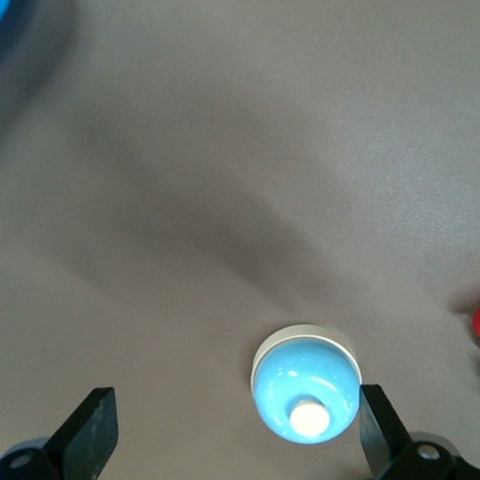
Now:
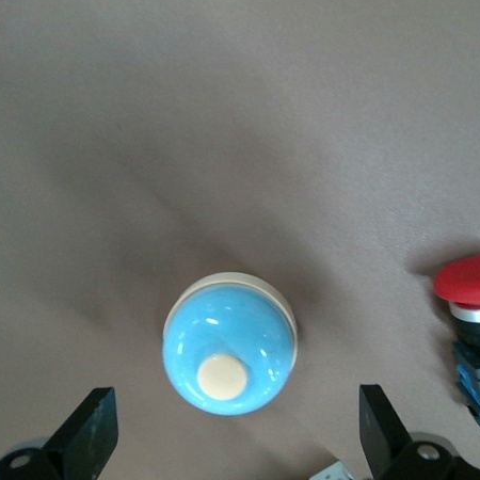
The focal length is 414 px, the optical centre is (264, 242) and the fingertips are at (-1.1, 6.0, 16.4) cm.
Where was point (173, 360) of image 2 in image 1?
[265, 404]
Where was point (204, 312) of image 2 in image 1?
[285, 365]
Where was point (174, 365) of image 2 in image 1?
[267, 409]
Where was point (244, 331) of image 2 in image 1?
[321, 379]
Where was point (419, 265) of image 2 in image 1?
[458, 304]
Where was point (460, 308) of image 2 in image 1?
out of view
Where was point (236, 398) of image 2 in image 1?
[322, 433]
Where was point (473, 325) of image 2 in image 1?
out of view
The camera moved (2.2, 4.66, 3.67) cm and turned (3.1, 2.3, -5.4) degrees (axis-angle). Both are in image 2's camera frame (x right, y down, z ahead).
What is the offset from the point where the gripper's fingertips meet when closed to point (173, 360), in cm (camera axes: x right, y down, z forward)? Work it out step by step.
Same point in image 1: (265, 404)
Lens distortion: small
With the camera's turn undone = (265, 404) rotated by (-3.1, -2.3, 5.4) degrees = (232, 429)
Disparity in y = 429 - 360 = 69 px
Pixels from centre = 429 - 242 = 187 px
Depth = (focal length * move down - pixels from centre * move ahead) / disparity = (414 * 4.66 - 187 * 3.67) / 69 = (1929.24 - 686.29) / 69 = 1242.95 / 69 = 18.0 cm
Right of the camera = (x - centre x) * depth / focal length = (173 - 264) * 18.0 / 414 = -4.0 cm
Down from the camera = (y - centre y) * depth / focal length = (360 - 242) * 18.0 / 414 = 5.1 cm
From the fingertips = (right, down, depth) - fingertips = (-4.0, 5.1, 18.0) - (-1.1, 6.0, 16.4) = (-2.9, -0.9, 1.6) cm
Between the fingers? no
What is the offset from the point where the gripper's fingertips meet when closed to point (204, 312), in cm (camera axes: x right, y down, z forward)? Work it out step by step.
Same point in image 1: (285, 365)
Lens distortion: small
With the camera's turn undone = (285, 365) rotated by (-3.1, -2.3, 5.4) degrees = (256, 390)
Disparity in y = 390 - 312 = 78 px
Pixels from centre = 390 - 242 = 148 px
Depth = (focal length * move down - pixels from centre * move ahead) / disparity = (414 * 4.66 - 148 * 3.67) / 78 = (1929.24 - 543.16) / 78 = 1386.08 / 78 = 17.8 cm
Right of the camera = (x - centre x) * depth / focal length = (204 - 264) * 17.8 / 414 = -2.6 cm
Down from the camera = (y - centre y) * depth / focal length = (312 - 242) * 17.8 / 414 = 3.0 cm
From the fingertips = (right, down, depth) - fingertips = (-2.6, 3.0, 17.8) - (-1.1, 6.0, 16.4) = (-1.5, -3.0, 1.4) cm
Between the fingers? no
